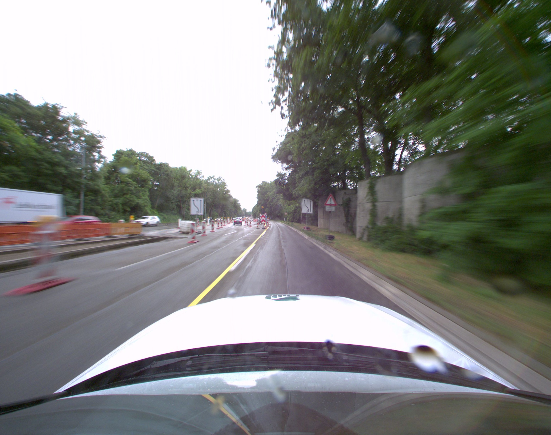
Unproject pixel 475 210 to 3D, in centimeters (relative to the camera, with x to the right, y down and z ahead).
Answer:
(417, -12, 440)

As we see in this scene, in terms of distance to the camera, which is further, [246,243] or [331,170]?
[331,170]

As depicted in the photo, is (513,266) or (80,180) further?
(80,180)

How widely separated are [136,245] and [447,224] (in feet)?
49.1

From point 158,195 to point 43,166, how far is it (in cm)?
3362

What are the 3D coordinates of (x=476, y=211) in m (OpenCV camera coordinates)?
(4.28, -0.10, 4.47)

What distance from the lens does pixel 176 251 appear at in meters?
9.46

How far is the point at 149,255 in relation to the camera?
340 inches

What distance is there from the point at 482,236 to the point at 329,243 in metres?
6.54

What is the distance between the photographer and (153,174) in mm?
44538

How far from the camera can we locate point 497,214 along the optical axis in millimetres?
4019

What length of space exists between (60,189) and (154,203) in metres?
29.4

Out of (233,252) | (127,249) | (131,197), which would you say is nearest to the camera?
(233,252)

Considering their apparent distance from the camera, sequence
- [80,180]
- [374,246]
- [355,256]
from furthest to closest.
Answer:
[80,180] → [374,246] → [355,256]

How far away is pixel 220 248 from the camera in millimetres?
10368

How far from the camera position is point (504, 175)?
4.19 meters

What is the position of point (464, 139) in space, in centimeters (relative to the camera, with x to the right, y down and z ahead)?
(315, -129, 352)

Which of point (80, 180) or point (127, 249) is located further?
point (80, 180)

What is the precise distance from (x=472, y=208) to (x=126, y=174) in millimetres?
47333

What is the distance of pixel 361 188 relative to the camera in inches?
534

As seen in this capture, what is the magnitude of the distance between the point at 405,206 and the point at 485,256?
575 centimetres

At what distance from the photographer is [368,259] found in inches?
257

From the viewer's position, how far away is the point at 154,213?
42710mm
